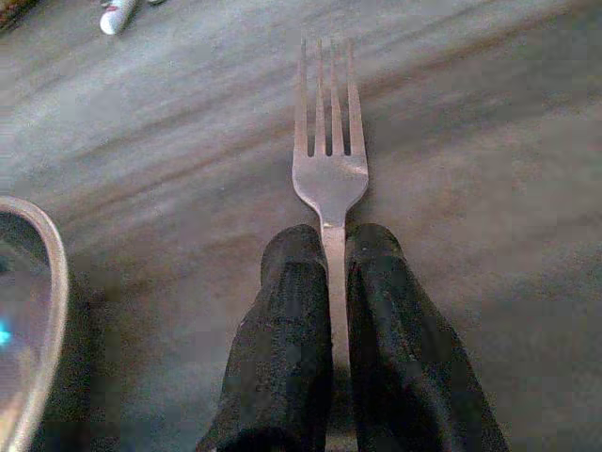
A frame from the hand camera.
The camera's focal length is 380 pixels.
What depth would a depth sensor at the camera report for pixel <462, 277>?
a: 0.051 m
b: 0.146 m
c: 0.086 m
d: 0.030 m
c
What's the distance from my viewpoint to pixel <123, 298>?
a: 0.121 m
b: 0.065 m
c: 0.035 m
a
Is pixel <400, 40> farther from the camera than pixel <125, 358>, or is it the other way around?
a: pixel <400, 40>
b: pixel <125, 358>
a
